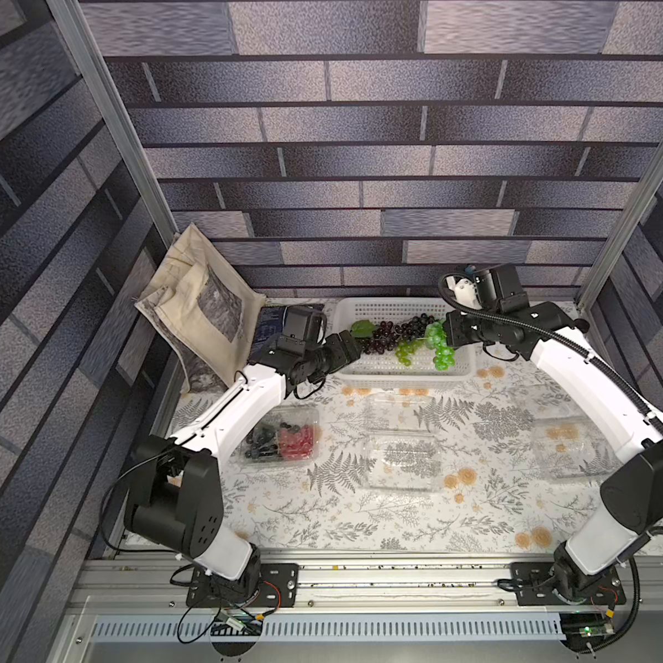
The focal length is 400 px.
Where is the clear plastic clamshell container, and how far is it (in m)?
(284, 434), 0.888 m
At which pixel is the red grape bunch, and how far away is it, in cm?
(298, 445), 86.7 cm
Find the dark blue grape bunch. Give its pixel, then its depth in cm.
(262, 440), 87.9 cm
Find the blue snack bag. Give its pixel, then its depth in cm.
(270, 321), 112.0 cm
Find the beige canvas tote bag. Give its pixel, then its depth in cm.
(201, 310), 94.6 cm
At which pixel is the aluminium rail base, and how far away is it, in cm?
(465, 609), 74.9 cm
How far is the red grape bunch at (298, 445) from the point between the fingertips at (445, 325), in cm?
40.6
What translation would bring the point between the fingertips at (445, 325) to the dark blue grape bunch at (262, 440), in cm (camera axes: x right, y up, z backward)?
-39.3, -25.1, -4.2
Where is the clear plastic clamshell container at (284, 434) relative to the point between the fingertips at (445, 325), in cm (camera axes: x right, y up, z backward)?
-34.6, -24.0, -5.1
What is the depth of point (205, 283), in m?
0.94
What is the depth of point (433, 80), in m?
0.82
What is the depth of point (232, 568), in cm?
61.8
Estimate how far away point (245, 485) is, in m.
0.88
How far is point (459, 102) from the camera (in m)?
0.85
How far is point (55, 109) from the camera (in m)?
0.70
